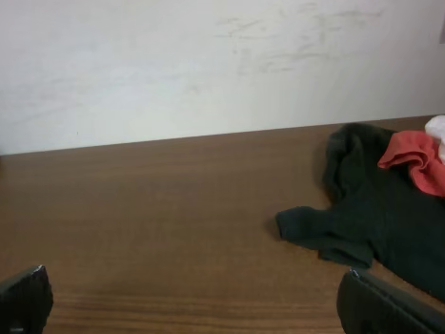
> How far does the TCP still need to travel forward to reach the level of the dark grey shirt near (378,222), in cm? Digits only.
21.0
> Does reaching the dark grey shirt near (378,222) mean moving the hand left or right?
right
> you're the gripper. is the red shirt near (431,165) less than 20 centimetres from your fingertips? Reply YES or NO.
NO
